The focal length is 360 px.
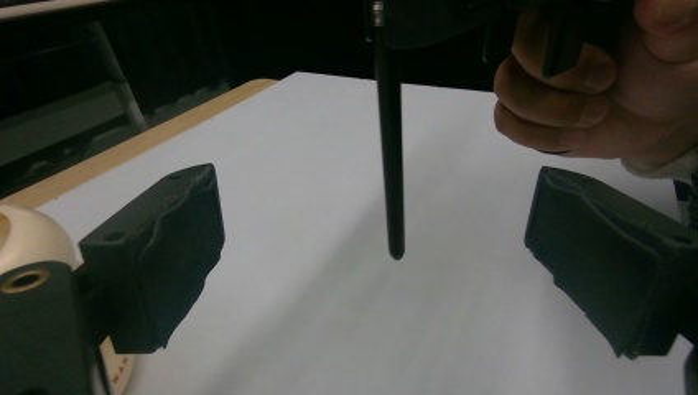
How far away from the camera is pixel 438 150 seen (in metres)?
0.37

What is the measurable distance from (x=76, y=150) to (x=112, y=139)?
0.18 meters

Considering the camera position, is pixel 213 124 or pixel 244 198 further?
pixel 213 124

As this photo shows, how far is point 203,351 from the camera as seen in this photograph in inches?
8.08

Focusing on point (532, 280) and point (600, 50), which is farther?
point (532, 280)

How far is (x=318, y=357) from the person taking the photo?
0.20 metres

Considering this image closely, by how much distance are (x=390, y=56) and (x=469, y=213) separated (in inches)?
8.33

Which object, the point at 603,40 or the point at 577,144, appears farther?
the point at 577,144

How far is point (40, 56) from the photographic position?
4.601ft

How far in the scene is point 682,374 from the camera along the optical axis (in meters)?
0.18

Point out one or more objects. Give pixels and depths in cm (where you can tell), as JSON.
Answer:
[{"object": "holder", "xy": [25, 236], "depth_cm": 14.6}, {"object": "brush handle", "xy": [392, 165]}]

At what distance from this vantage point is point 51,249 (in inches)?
5.89

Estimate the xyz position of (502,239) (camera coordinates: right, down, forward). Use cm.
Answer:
(11.3, 3.1, 26.2)

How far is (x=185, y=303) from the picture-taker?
0.08 metres

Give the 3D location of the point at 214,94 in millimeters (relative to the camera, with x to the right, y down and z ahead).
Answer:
(-916, -704, 2433)

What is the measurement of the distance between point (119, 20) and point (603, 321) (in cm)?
238.3

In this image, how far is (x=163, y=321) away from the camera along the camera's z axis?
71 millimetres

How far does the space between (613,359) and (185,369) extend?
0.754 ft
